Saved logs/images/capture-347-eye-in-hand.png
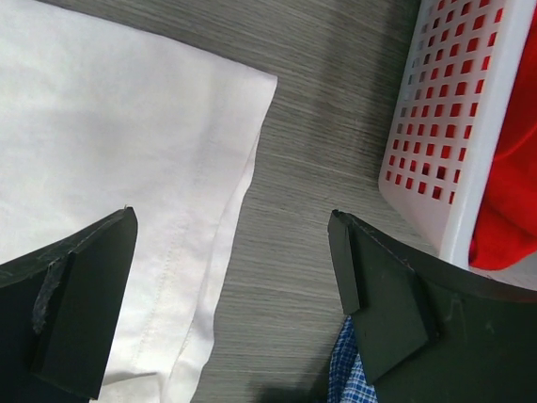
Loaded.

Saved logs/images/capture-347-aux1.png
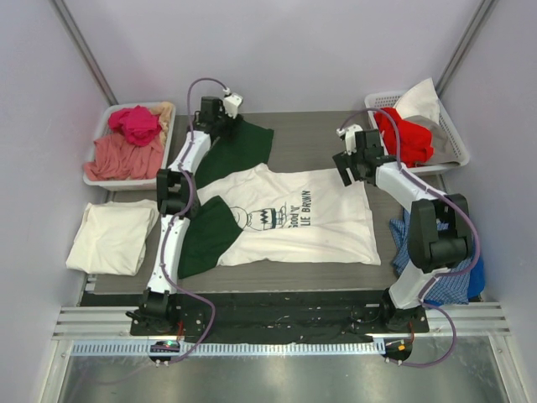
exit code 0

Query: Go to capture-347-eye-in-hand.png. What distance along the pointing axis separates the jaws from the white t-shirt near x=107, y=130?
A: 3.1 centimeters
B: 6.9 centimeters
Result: B
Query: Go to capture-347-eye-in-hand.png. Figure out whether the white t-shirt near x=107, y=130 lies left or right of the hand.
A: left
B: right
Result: A
